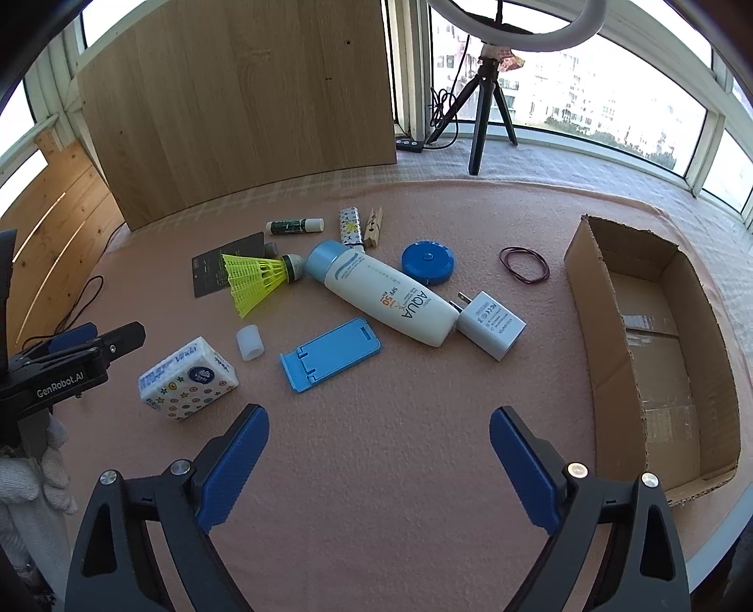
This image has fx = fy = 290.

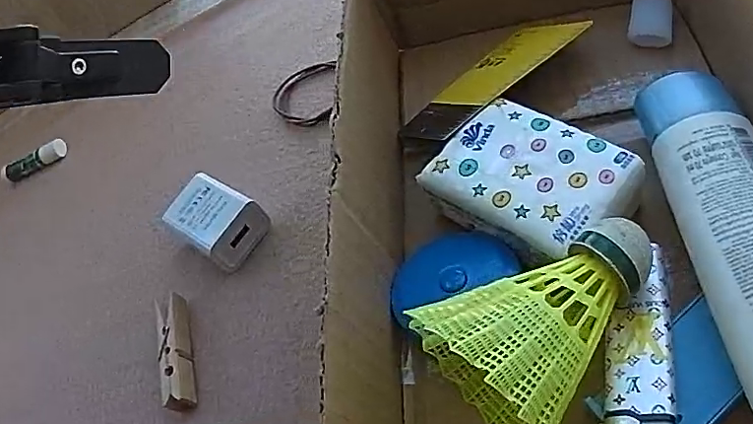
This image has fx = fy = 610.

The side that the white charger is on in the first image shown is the right.
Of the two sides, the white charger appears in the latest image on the left.
